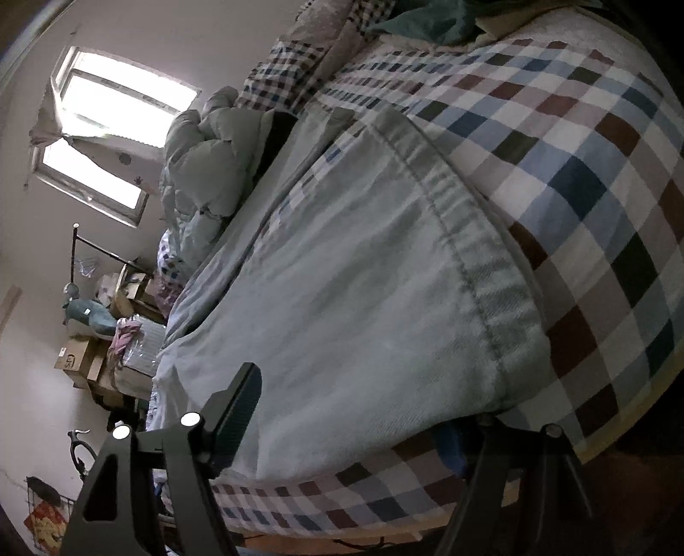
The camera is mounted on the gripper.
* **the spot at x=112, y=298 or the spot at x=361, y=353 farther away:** spot at x=112, y=298
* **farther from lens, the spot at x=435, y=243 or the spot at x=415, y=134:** spot at x=415, y=134
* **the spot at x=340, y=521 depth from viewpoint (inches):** 6
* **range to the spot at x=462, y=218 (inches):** 4
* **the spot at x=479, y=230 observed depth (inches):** 4
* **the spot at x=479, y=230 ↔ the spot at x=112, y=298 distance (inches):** 78
